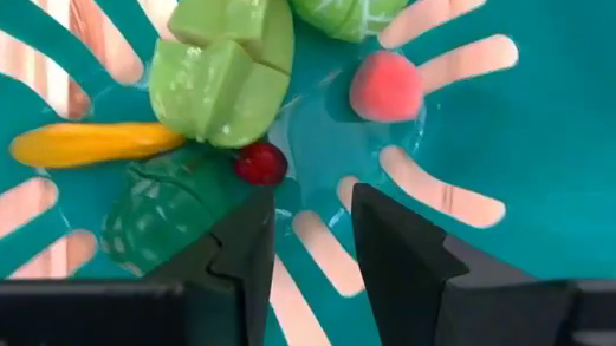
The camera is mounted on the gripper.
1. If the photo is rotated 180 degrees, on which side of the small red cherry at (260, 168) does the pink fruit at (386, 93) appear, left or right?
Left.
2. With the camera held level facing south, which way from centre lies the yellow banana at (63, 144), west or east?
East.
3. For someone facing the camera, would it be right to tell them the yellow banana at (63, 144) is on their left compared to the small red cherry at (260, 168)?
No.
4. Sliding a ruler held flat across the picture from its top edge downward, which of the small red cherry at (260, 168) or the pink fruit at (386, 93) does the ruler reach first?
The pink fruit.
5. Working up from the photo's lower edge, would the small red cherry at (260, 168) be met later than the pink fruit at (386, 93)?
No.
